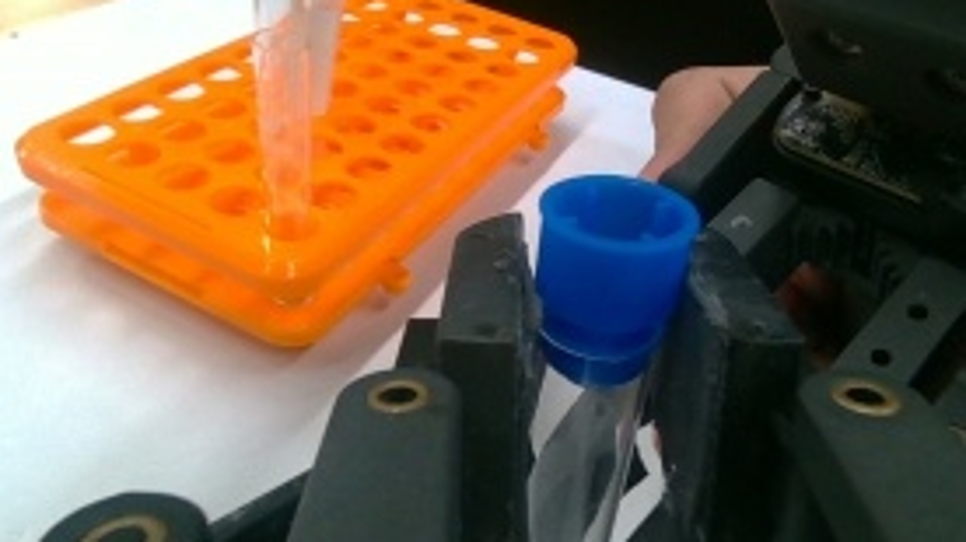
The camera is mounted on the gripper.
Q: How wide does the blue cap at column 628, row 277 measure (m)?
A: Maybe 0.017 m.
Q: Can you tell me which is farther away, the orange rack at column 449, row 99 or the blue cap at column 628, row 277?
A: I think the orange rack.
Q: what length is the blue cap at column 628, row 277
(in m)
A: I'd guess 0.026 m.
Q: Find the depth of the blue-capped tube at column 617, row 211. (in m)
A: That's 0.098 m.
